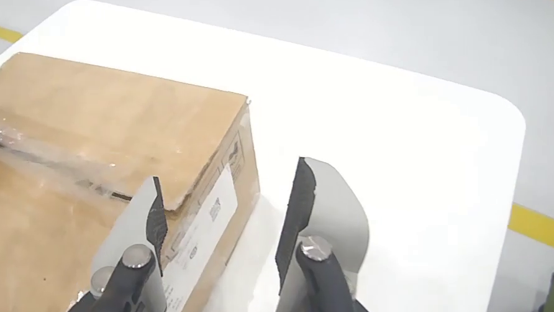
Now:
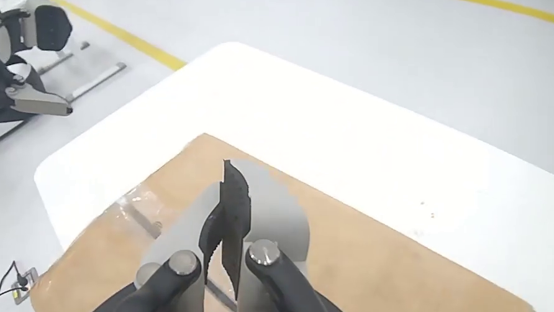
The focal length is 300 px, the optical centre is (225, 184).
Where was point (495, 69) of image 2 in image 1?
[345, 11]
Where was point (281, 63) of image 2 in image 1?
[125, 12]
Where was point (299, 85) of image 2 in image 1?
[142, 27]
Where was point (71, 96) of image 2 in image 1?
out of view
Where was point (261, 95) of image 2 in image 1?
[108, 41]
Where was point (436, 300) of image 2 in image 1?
[183, 109]
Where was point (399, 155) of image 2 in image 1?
[225, 65]
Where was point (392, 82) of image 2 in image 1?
[262, 35]
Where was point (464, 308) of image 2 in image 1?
[202, 108]
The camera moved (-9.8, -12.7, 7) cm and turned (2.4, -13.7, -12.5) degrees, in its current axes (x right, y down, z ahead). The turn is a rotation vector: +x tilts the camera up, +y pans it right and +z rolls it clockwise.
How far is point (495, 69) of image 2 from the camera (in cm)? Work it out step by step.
Same point in image 1: (345, 11)
Lens distortion: too large to triangulate
Depth by eye ≈ 126.2 cm
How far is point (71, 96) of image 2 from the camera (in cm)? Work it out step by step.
Same point in image 1: out of view, so can't triangulate
Depth by eye ≈ 202.3 cm
